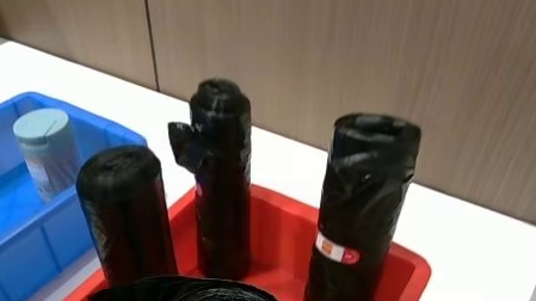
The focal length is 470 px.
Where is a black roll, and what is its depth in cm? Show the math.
Pixel: (119, 190)
Edges: (87, 221), (166, 206)
Size in the image = √((166 - 87)² + (221 - 206)²) = 80 px
Real size ≈ 4.0 cm
Depth = focal length · real size / size in the image = 470 · 4.0 / 80 = 23.5 cm
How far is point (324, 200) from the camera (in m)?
0.27
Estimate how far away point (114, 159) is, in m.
0.23
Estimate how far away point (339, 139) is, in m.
0.25
